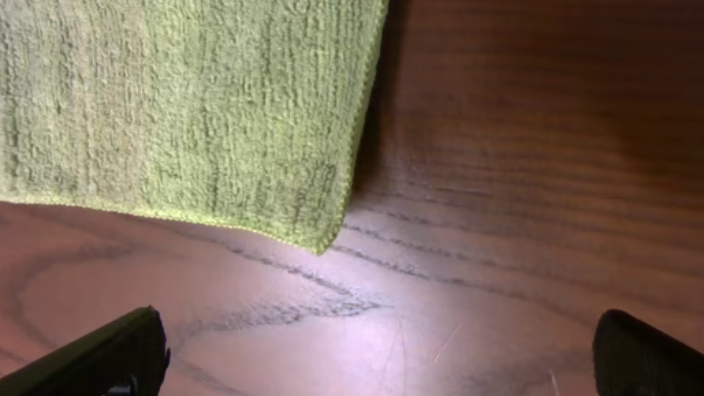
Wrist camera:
The cloth at (159,74) is how far from the camera? If it isn't there, say n/a.

0.176 meters

